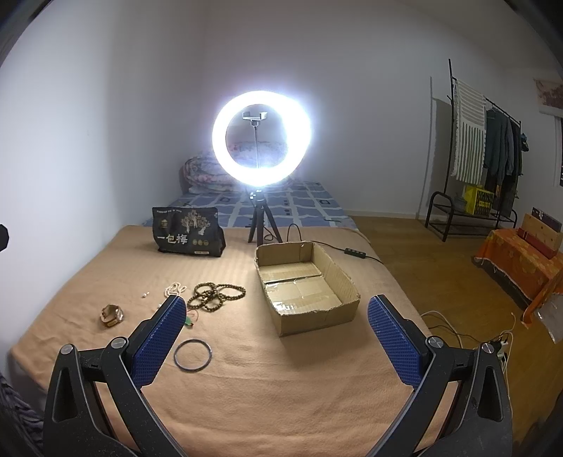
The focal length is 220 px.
Would the black snack bag at column 180, row 230 appear on the left or right if this photo were shown mirrored? -> right
If someone looks at a mirrored copy of this photo, which side, right or left, should they search for the black snack bag at column 180, row 230? -> right
